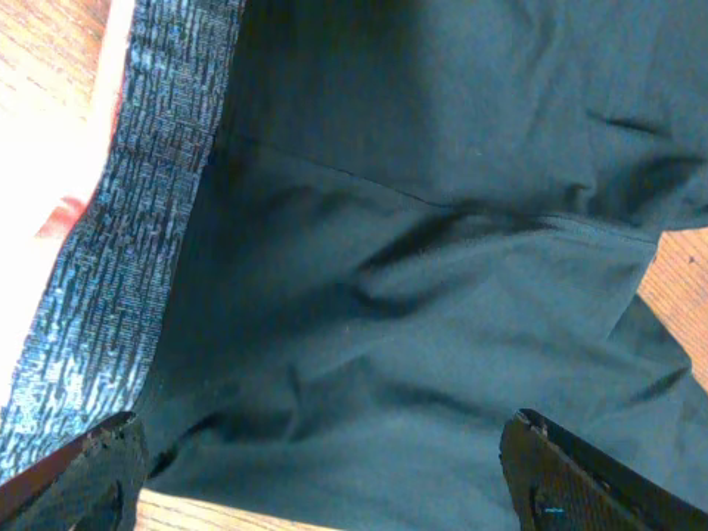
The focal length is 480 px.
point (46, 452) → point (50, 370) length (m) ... 0.041
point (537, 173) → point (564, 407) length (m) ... 0.152
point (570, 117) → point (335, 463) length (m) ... 0.224
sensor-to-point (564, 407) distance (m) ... 0.311
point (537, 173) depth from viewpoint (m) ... 0.265
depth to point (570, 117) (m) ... 0.268
